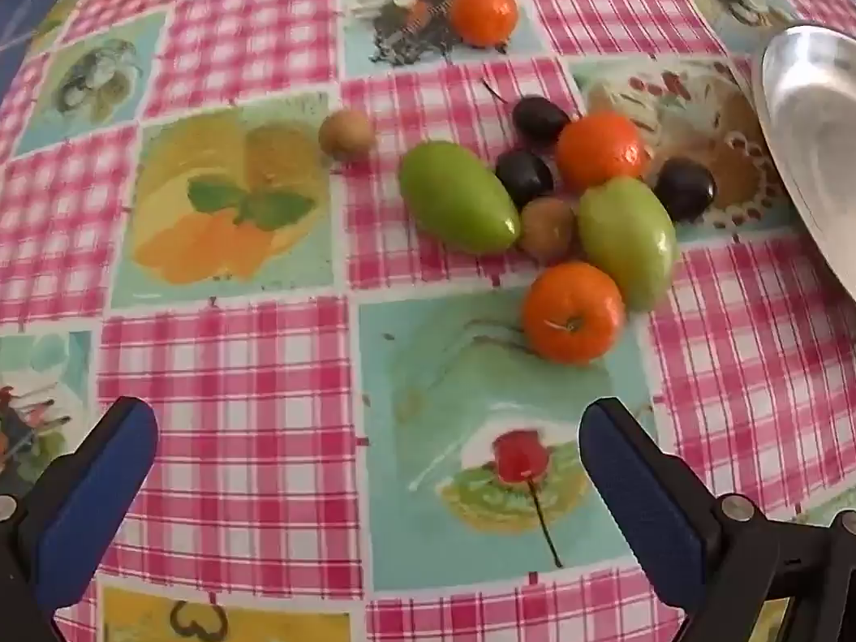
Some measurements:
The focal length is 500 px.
Which is the smaller physical object here, the small brown fruit seen at <348, 135> or the green mango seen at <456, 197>?
A. the small brown fruit
B. the green mango
A.
Where the round orange seen at <573, 311> is the reference, is the small brown fruit seen at <348, 135> right or left of it in the photo?
A. right
B. left
B.
which way does the green mango move in the image to get to the round orange seen at <573, 311>, up or down?
A. up
B. down
B.
